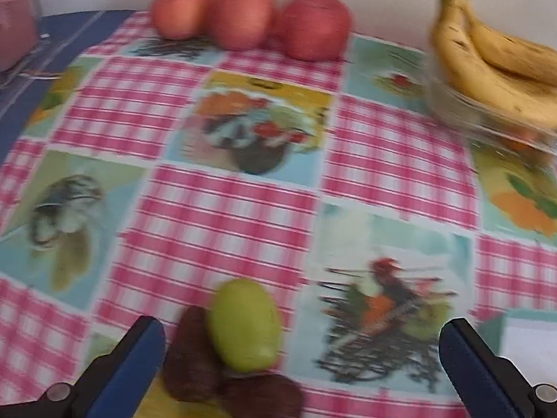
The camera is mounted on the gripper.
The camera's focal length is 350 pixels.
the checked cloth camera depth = 23.7 centimeters.
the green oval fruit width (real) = 3.7 centimeters.
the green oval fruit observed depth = 16.1 centimeters.
